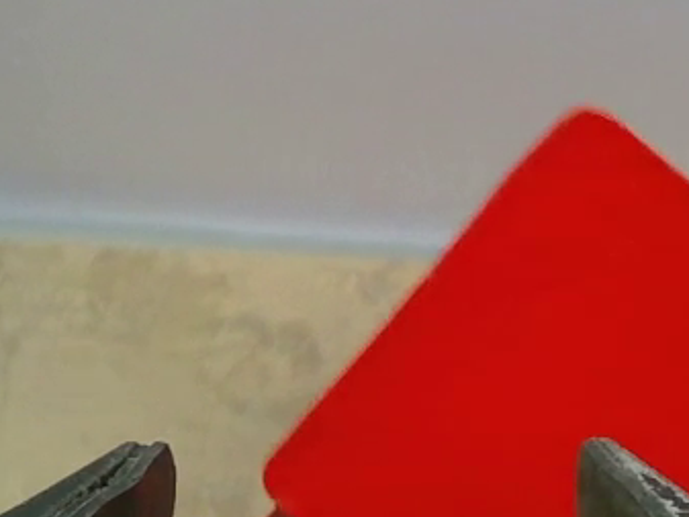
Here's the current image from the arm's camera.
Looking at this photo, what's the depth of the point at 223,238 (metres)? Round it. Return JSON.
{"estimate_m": 0.75}
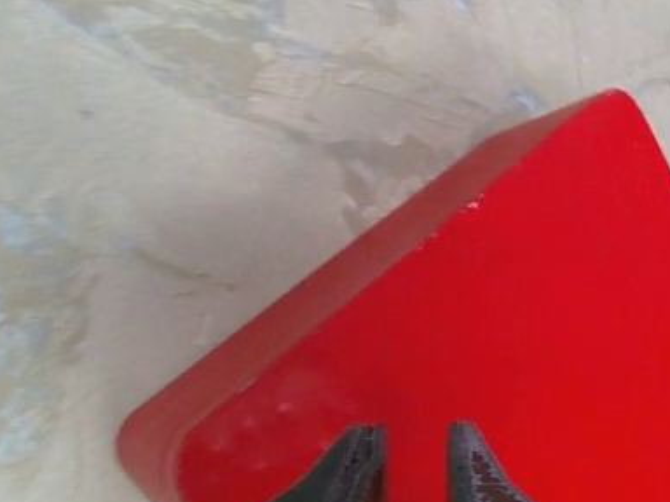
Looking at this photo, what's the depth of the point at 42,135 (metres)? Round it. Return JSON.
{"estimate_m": 0.24}
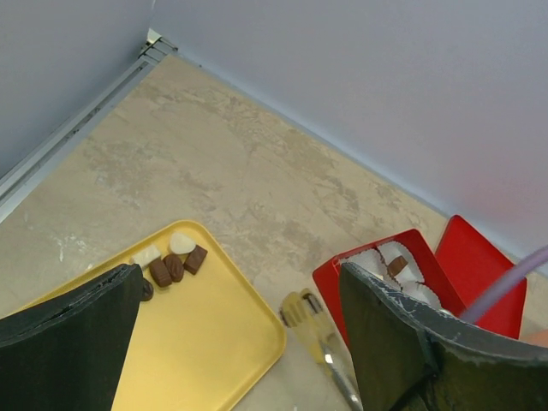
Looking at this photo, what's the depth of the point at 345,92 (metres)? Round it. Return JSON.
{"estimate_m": 0.68}
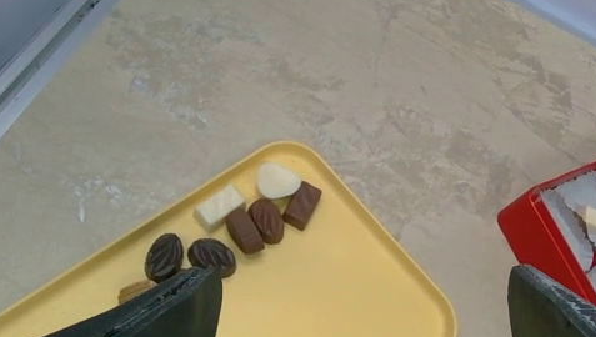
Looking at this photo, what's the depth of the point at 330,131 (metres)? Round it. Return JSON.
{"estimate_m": 0.48}
